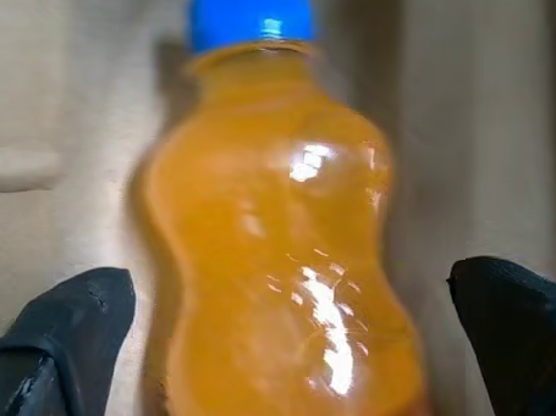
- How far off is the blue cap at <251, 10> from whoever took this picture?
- ~10.7 centimeters
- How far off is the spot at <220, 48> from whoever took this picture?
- ~11.0 centimeters
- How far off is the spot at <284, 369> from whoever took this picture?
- ~8.9 centimeters
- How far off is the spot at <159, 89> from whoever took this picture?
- ~13.5 centimeters
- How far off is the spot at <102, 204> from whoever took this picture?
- ~12.1 centimeters
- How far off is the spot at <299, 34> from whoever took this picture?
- ~11.1 centimeters
